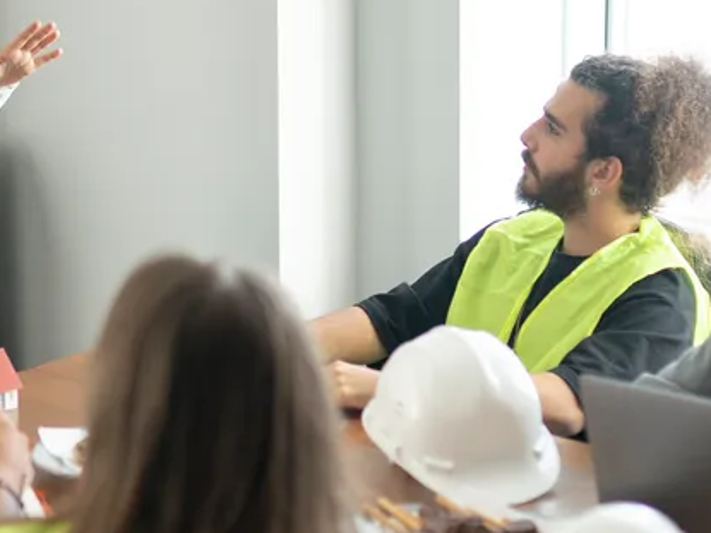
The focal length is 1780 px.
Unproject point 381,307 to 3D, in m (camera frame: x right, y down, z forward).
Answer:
(0.04, 0.07, 2.82)

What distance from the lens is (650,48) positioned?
323 centimetres

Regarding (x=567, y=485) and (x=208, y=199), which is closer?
(x=567, y=485)

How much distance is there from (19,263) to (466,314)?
1.56m

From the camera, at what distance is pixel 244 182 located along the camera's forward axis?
353cm

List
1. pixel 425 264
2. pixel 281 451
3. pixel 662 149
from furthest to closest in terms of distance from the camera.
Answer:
pixel 425 264 > pixel 662 149 > pixel 281 451

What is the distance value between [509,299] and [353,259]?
3.28 ft

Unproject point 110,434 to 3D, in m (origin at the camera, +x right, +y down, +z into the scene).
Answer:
(-0.18, 0.12, 1.27)

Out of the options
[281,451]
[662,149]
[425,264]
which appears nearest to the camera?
[281,451]

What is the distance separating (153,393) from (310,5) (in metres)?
2.30

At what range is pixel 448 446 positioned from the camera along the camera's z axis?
6.34 ft

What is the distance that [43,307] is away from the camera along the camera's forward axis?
157 inches

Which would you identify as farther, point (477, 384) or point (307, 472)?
point (477, 384)

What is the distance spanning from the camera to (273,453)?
4.11 feet

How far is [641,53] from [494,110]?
66 cm

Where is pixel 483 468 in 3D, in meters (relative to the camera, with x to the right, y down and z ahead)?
(0.14, 0.22, 1.94)

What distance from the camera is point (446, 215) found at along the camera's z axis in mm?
3510

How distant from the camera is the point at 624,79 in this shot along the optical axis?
2702mm

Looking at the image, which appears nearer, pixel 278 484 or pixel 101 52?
pixel 278 484

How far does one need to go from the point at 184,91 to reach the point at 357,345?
103cm

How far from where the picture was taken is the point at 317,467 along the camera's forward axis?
50.2 inches

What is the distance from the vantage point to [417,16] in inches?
137

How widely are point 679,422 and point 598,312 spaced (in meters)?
0.86
